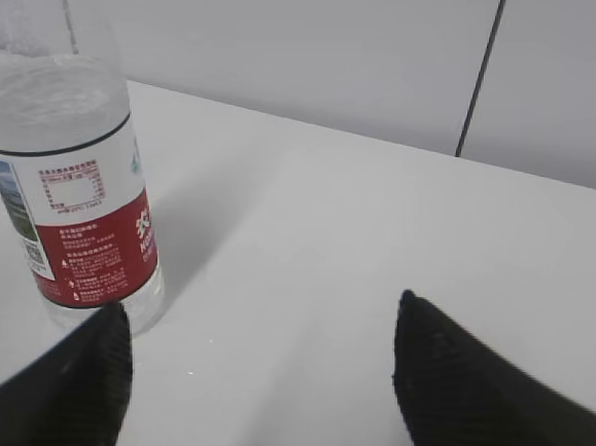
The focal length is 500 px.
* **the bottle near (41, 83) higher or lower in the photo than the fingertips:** higher
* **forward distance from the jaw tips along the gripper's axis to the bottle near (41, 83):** 9.4 cm
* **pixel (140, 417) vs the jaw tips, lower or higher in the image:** lower
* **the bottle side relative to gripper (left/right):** left
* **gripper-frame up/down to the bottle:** 4.4 cm up
